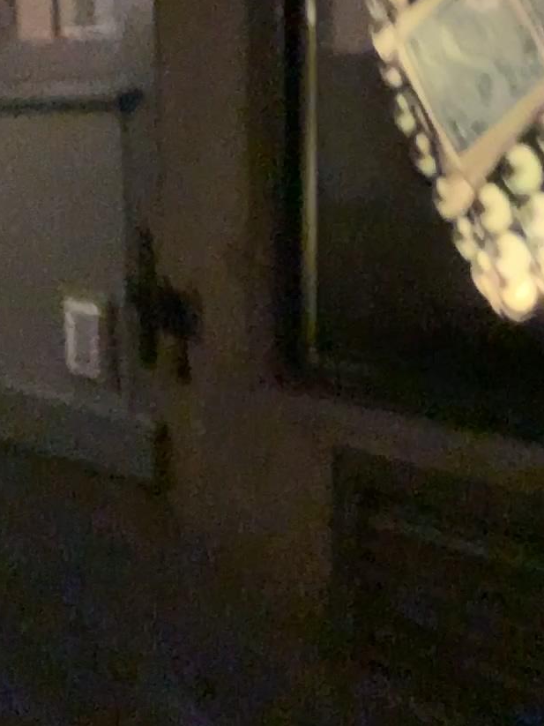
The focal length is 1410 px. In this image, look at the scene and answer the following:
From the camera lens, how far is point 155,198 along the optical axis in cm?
293

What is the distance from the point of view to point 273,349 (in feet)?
8.69

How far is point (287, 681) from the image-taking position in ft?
8.47

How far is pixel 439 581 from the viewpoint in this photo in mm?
2297

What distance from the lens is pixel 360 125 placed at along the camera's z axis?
8.57 ft

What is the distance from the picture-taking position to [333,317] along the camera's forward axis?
264 cm

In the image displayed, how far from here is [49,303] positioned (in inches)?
129

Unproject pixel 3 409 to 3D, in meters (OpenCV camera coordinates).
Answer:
(-0.66, 0.11, 3.51)

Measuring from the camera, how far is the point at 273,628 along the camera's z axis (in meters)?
2.66

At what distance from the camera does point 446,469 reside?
2264 millimetres
